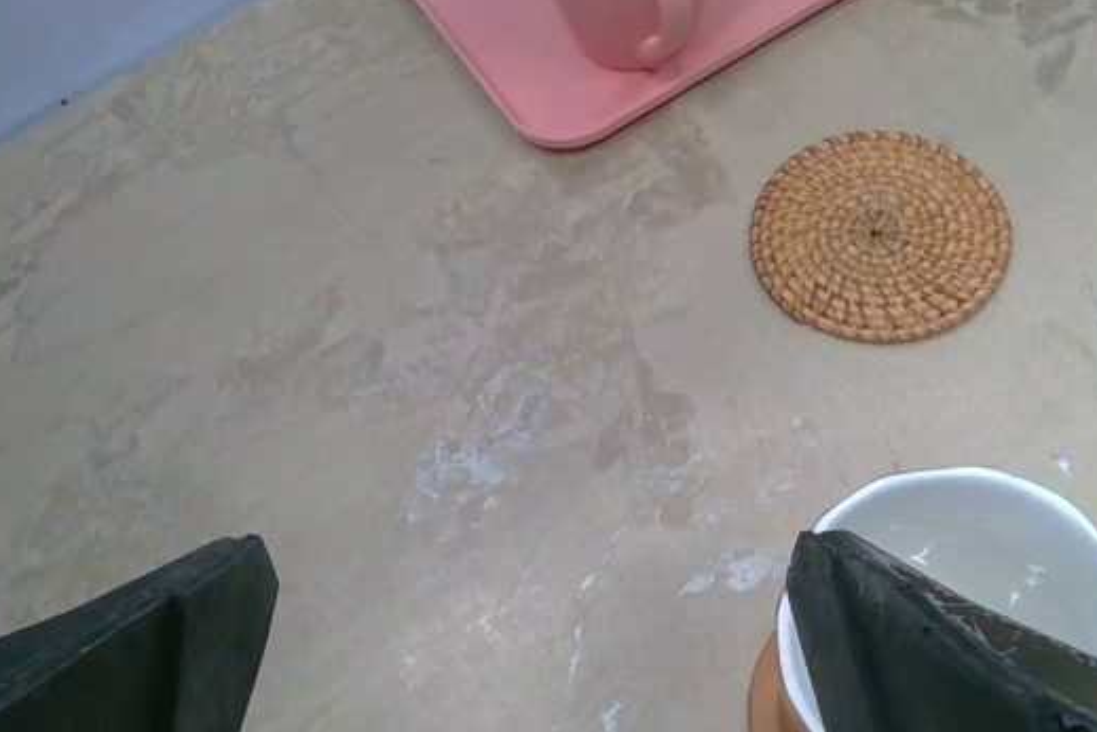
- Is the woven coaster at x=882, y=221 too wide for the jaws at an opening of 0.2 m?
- no
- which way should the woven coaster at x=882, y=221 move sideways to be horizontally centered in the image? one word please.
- left
